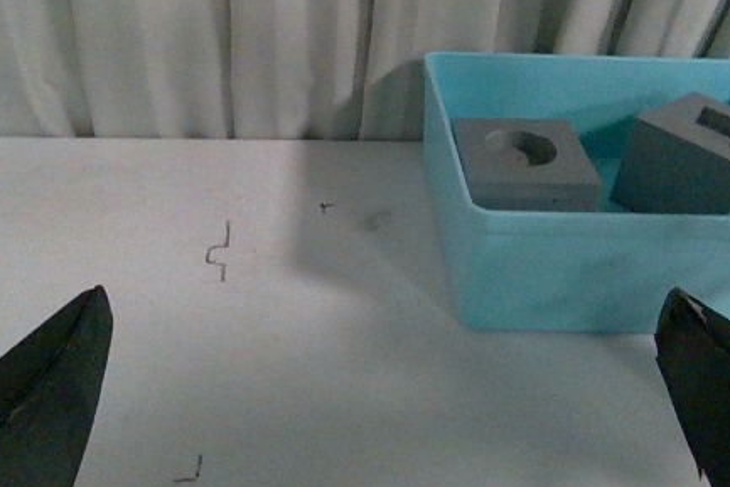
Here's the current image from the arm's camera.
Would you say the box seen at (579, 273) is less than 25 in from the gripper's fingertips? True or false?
true
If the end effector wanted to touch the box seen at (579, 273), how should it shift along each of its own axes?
right: 6.1 in, down: 7.8 in, forward: 9.5 in
